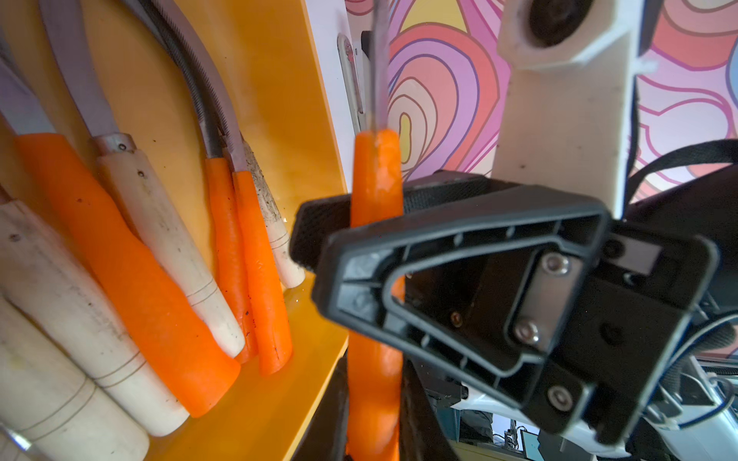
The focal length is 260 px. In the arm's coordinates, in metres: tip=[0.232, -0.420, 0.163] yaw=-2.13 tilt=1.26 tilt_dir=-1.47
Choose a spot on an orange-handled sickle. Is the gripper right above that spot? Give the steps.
Orange-handled sickle: pixel (173, 338)
Where the gripper would land: (369, 372)
Error right in the image ≈ -0.001 m
Error up in the image ≈ 0.002 m
Image right, in the arm's axes = (cos(yaw), sin(yaw)) = (cos(-2.13), sin(-2.13)) = (-0.531, -0.848)
Image up, in the arm's axes = (-sin(yaw), cos(yaw)) = (0.848, -0.531)
Move = error right * image right + error up * image up = -0.001 * (-0.531, -0.848) + 0.002 * (0.848, -0.531) = (0.002, 0.000) m
New position = tip + move = (0.232, -0.420) + (0.002, 0.000) = (0.234, -0.420) m
Distance to move = sqrt(0.002^2 + 0.000^2) = 0.002 m
Lined up (within 0.02 m)? 0.002 < 0.02, so yes
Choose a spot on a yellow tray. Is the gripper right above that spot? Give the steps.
Yellow tray: pixel (257, 35)
Where the gripper would land: (369, 372)
Error right in the image ≈ 0.042 m, ignoring height (the point only appears left of the landing spot because of the viewpoint)
Error up in the image ≈ 0.209 m
Image right, in the arm's axes = (cos(yaw), sin(yaw)) = (cos(-2.13), sin(-2.13)) = (-0.531, -0.848)
Image up, in the arm's axes = (-sin(yaw), cos(yaw)) = (0.848, -0.531)
Move = error right * image right + error up * image up = 0.042 * (-0.531, -0.848) + 0.209 * (0.848, -0.531) = (0.155, -0.147) m
New position = tip + move = (0.232, -0.420) + (0.155, -0.147) = (0.387, -0.567) m
Distance to move = sqrt(0.155^2 + (-0.147)^2) = 0.214 m
Lined up (within 0.02 m)? 0.214 >= 0.02, so no
